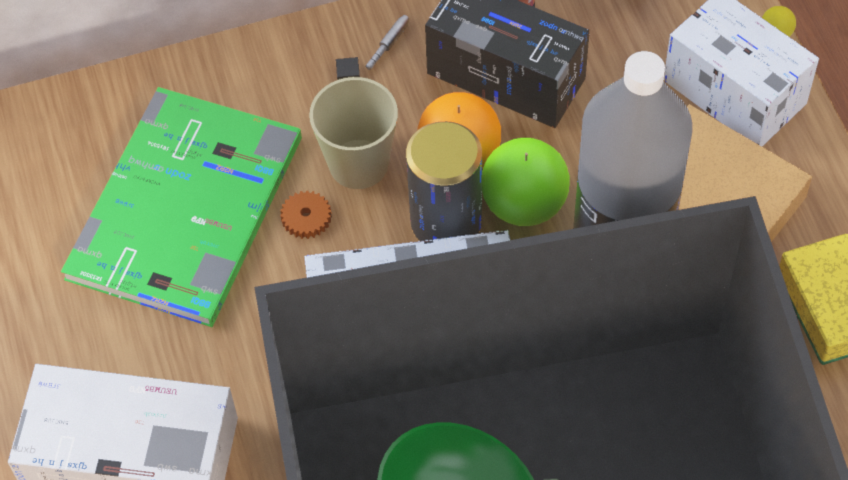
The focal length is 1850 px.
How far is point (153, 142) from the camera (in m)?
1.746
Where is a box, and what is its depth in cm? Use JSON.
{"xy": [739, 69], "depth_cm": 170.0}
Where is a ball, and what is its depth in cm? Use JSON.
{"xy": [781, 19], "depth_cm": 178.0}
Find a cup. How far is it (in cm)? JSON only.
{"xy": [355, 125], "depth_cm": 174.0}
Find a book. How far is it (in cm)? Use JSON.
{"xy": [183, 206], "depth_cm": 170.9}
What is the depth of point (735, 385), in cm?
161.3
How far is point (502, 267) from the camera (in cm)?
146.4
